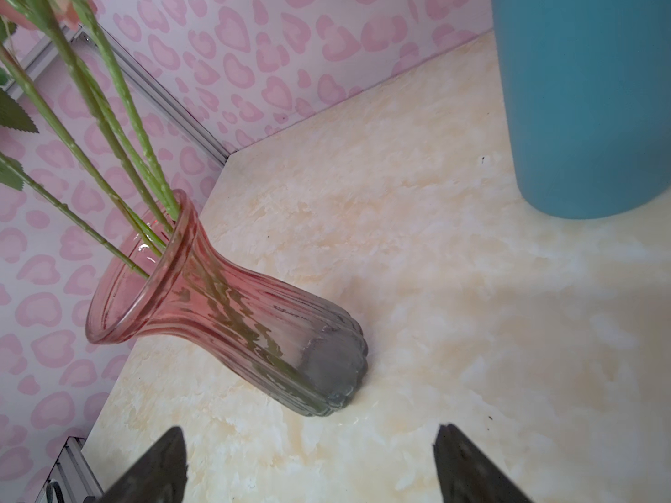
(1) The gripper should point straight at the blue vase. How far must it move in each in-plane direction? Round it. Say it as you would aloud.
Solution: right fifteen centimetres and up eleven centimetres
(2) How much farther forward along the tool axis is the blue vase than the fingertips? Round it. Say it as you would aloud.
Solution: twelve centimetres
